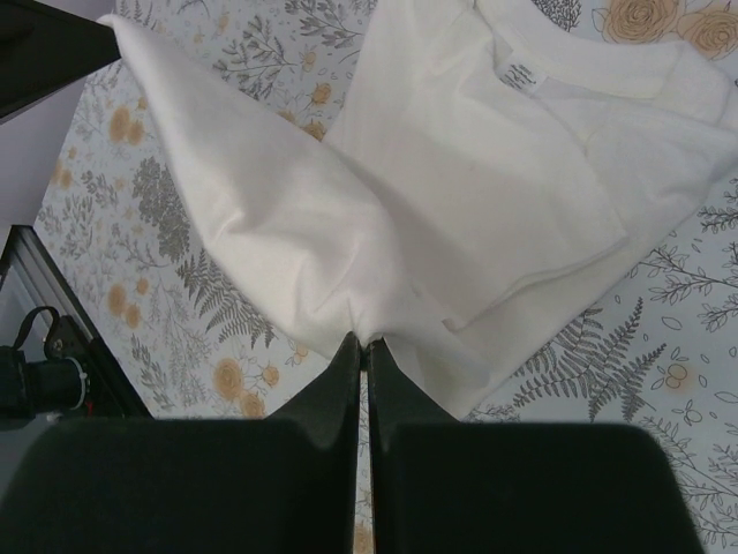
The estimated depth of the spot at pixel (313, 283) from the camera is 15.6 cm.
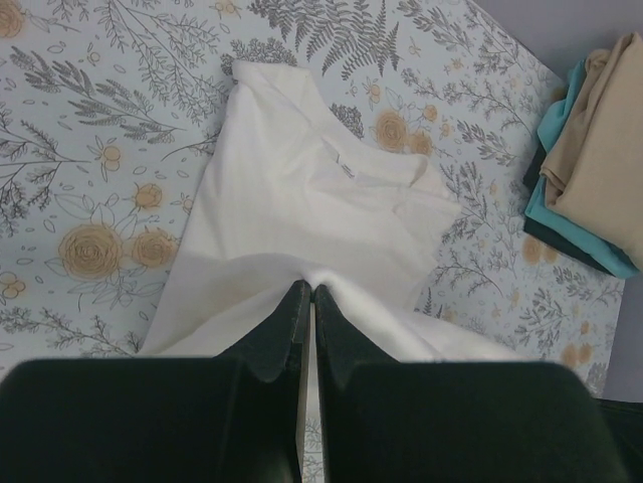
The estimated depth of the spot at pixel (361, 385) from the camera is 3.3 cm.
